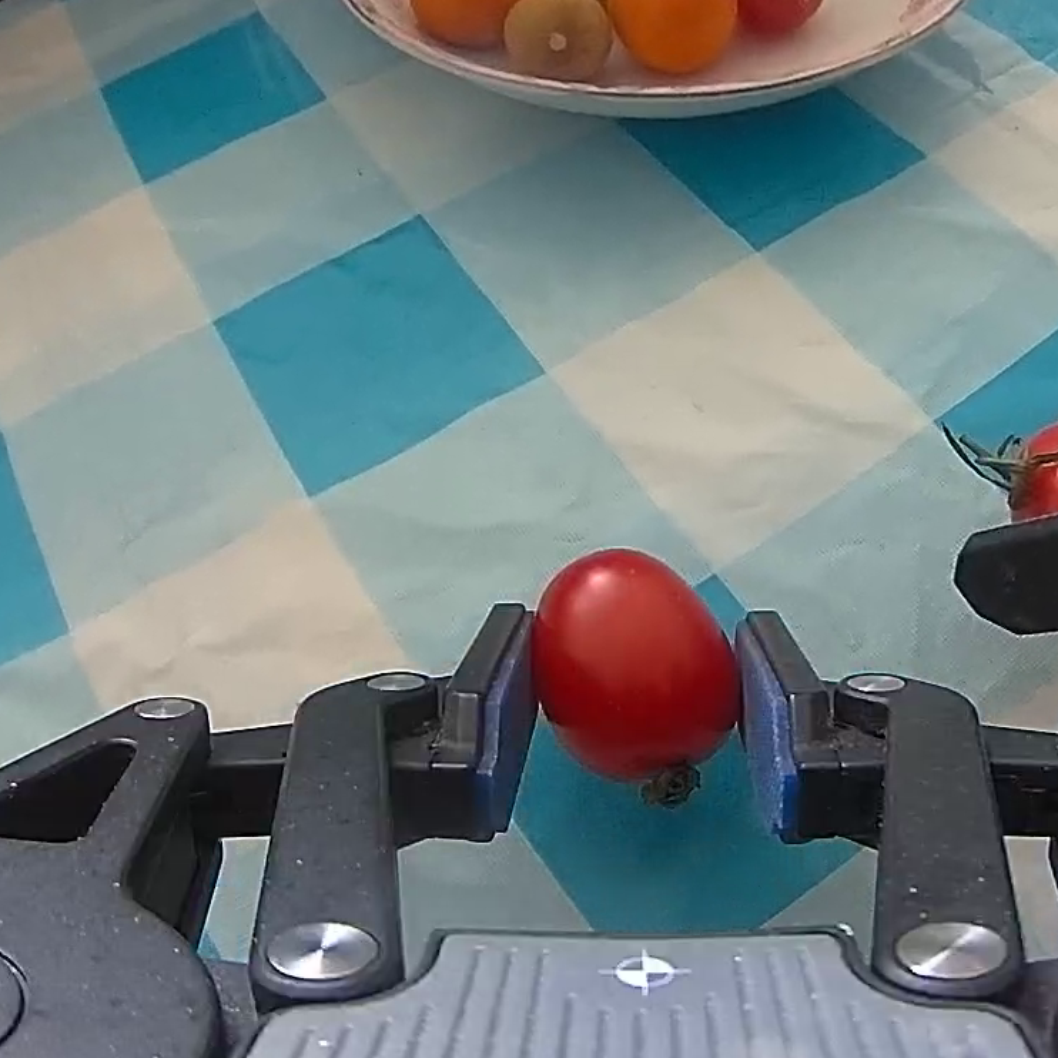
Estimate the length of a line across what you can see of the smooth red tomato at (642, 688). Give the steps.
Physical size ≈ 3.3 cm
Edges: (569, 563), (688, 766)
Apparent size = √((688 − 569)² + (766 − 563)²) = 235 px
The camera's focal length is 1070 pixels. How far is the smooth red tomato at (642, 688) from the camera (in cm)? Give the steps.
Depth = focal length × physical size ÷ apparent size = 1070 × 3.3 ÷ 235 = 15.0 cm
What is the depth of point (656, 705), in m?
0.14
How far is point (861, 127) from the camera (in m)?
0.27
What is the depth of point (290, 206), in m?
0.25
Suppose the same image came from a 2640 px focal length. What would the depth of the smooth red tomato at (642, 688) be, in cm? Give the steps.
Depth = focal length × physical size ÷ apparent size = 2640 × 3.3 ÷ 235 = 37.1 cm
